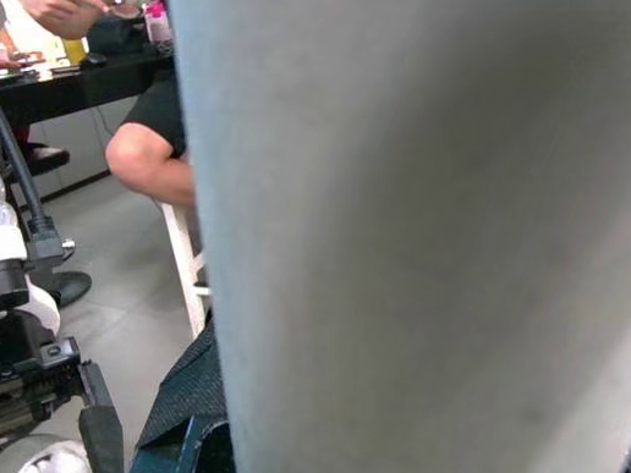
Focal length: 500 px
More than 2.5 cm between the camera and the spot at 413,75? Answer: yes
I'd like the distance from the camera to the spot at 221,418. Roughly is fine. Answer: about 6 cm
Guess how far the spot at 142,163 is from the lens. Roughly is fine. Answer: about 96 cm
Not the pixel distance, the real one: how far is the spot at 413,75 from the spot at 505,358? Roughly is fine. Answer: about 3 cm
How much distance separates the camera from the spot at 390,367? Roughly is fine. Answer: about 5 cm
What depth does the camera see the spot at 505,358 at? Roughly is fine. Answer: about 5 cm
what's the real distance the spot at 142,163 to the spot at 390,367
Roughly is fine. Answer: about 99 cm
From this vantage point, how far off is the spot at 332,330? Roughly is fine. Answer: about 5 cm
